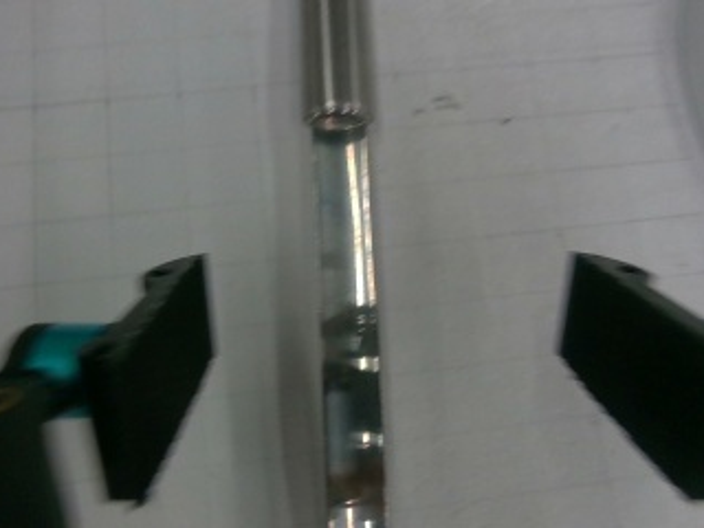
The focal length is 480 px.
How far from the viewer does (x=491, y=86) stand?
0.531 feet

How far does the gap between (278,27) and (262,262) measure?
3.17 inches

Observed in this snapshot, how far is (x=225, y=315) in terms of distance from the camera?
0.143m

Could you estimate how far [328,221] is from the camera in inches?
5.61

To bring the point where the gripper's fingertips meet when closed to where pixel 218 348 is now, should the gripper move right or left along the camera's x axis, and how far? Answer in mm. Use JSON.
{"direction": "left", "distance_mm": 45}

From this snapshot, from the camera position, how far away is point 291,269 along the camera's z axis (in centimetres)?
14.6

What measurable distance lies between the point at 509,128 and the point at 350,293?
0.254 feet

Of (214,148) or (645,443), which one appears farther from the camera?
(214,148)

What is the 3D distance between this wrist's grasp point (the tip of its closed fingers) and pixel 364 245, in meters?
0.033

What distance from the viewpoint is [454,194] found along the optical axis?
0.155 m

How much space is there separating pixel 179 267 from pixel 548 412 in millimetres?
116

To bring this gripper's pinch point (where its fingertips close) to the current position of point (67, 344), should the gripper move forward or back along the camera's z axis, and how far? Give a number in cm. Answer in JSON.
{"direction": "back", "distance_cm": 4.1}

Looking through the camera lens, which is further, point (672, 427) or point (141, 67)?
point (141, 67)

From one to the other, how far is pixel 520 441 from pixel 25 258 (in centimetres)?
15.9

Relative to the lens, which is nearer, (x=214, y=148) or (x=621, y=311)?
(x=621, y=311)

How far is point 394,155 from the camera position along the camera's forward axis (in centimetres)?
15.5

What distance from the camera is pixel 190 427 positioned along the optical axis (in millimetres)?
137

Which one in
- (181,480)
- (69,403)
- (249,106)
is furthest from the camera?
(249,106)

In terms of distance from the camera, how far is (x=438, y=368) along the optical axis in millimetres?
145

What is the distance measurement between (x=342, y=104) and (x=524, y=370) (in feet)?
0.319

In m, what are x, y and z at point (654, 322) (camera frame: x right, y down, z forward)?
(0.048, 0.009, 0.077)

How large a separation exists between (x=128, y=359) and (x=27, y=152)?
0.383 ft

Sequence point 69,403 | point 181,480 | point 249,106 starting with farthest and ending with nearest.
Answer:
point 249,106, point 181,480, point 69,403

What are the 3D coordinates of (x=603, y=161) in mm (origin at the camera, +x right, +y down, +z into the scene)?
(83, -34, 160)

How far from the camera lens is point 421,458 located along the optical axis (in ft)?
0.460

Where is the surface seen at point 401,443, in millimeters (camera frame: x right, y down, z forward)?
(14, 53, 141)

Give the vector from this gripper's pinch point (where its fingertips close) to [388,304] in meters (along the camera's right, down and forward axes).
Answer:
(0.006, 0.006, 0.034)
